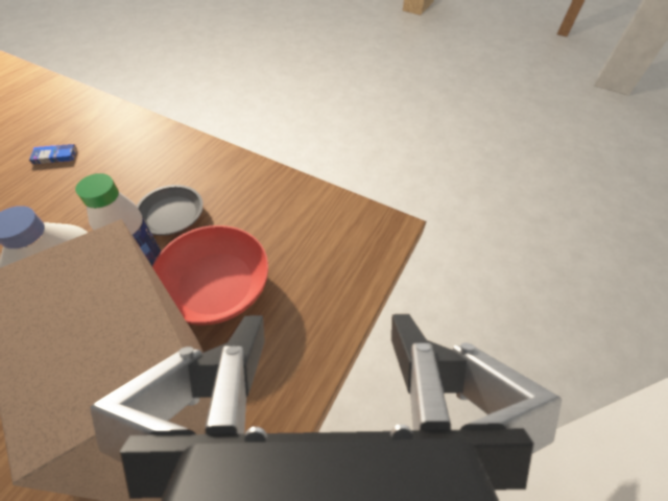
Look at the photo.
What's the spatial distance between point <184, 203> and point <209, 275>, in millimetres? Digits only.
120
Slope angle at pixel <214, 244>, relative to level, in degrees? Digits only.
39
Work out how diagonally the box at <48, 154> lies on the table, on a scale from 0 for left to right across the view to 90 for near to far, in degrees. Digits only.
10
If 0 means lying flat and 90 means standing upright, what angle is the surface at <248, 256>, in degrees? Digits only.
37
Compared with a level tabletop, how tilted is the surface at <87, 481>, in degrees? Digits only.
90
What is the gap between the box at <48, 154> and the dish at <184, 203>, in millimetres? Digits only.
144
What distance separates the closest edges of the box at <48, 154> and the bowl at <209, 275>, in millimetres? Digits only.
243
